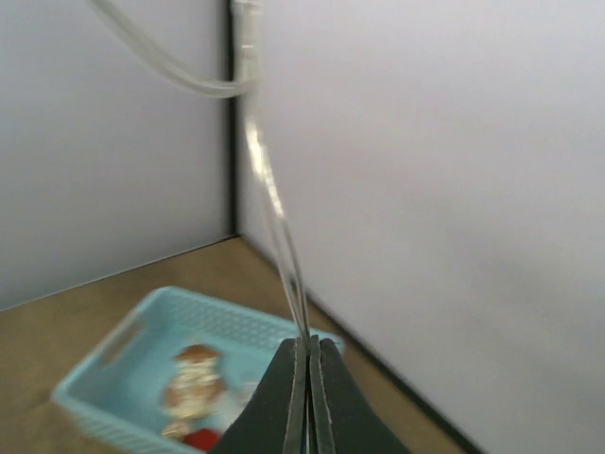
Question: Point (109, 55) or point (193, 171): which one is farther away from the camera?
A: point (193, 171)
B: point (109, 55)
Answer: A

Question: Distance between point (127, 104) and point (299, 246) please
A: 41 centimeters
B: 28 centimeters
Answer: A

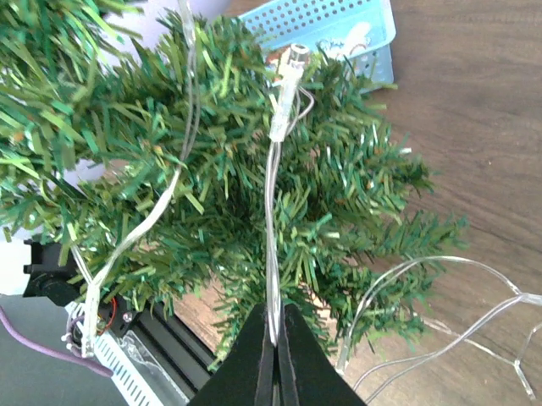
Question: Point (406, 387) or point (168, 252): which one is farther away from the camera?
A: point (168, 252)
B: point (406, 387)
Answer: B

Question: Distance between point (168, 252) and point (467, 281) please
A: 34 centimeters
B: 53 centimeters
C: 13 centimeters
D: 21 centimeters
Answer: A

